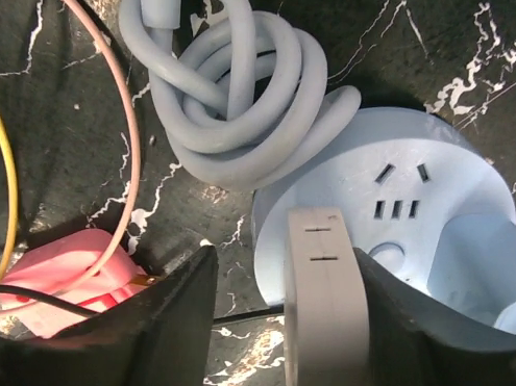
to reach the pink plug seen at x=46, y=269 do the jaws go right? no
